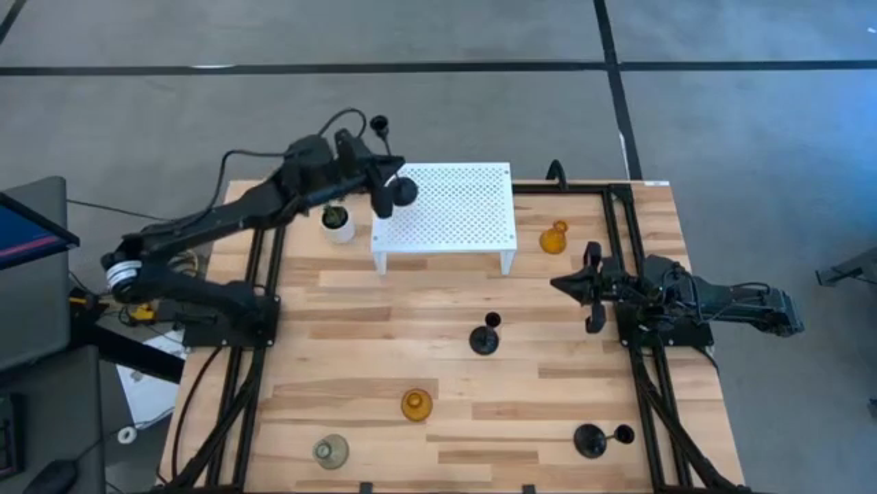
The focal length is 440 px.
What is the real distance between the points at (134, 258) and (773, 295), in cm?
113.3
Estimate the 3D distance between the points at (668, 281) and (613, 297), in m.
0.114
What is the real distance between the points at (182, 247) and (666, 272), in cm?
82.2
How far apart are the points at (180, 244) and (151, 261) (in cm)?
4.7
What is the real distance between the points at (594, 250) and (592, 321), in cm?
15.9
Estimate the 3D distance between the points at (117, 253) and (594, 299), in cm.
84.7
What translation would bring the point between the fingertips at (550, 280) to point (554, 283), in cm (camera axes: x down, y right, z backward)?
0.5, 0.7, 0.7
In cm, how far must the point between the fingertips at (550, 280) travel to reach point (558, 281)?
1.8
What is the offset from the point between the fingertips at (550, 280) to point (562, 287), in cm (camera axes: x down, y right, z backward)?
1.3, 2.3, 0.8
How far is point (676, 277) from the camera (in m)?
0.779
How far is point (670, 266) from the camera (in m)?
0.790
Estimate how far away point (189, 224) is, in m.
0.692
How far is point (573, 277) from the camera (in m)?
0.891
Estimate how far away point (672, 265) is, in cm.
79.1
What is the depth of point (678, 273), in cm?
78.3
